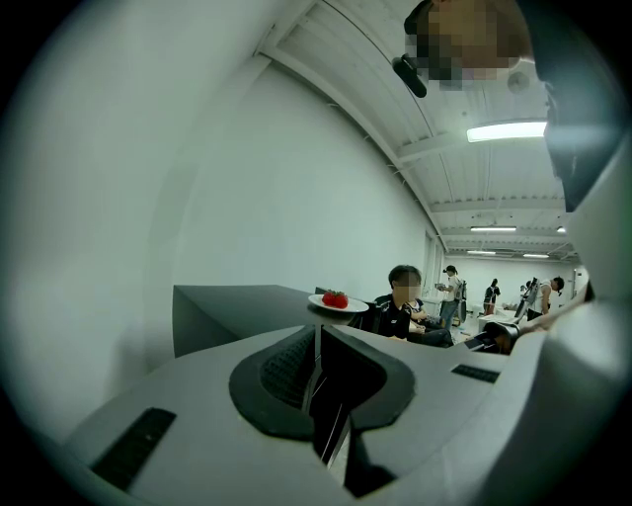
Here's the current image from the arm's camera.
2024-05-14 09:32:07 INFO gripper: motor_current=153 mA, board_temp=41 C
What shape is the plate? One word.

Round

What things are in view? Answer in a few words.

Plate, red fruit, people, ceiling lights, wall

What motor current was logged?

153 mA

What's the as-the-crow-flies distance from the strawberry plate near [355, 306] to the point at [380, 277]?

4.9 ft

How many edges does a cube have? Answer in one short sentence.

A cube has twelve edges.

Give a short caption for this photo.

Fisheye view of a busy white workspace

